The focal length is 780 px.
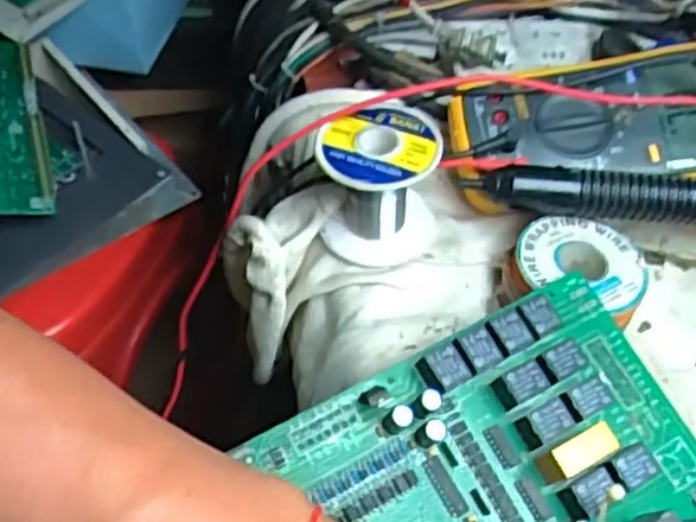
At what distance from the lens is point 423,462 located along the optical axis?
339 millimetres

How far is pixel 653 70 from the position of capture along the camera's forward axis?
0.467 metres

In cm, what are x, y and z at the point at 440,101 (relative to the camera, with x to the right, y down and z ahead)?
(5.6, -9.7, 48.0)

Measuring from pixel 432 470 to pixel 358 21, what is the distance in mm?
342

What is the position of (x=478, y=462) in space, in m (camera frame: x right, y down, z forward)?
(0.057, 0.088, 0.344)

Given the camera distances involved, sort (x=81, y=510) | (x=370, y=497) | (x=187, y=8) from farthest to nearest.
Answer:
(x=187, y=8) > (x=370, y=497) > (x=81, y=510)

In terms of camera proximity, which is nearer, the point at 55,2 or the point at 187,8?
the point at 55,2

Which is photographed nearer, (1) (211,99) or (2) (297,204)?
(2) (297,204)

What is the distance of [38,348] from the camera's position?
273 millimetres

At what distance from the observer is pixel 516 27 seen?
0.576 meters

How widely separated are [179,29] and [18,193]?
32.4 centimetres

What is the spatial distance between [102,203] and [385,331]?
1.037 ft

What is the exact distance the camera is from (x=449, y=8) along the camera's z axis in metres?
0.563

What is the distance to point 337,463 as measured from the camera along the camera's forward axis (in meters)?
0.335

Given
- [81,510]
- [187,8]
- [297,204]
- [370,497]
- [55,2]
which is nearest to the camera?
[81,510]

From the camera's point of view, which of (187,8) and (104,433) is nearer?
(104,433)

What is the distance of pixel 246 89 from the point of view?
0.595m

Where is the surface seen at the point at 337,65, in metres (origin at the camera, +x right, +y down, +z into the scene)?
(-0.008, -0.140, 0.564)

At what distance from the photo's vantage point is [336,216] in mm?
449

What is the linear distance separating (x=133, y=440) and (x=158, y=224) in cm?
44.8

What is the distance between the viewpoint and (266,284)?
17.42 inches

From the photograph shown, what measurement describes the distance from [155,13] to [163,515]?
2.020 ft

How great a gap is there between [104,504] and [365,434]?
5.07 inches
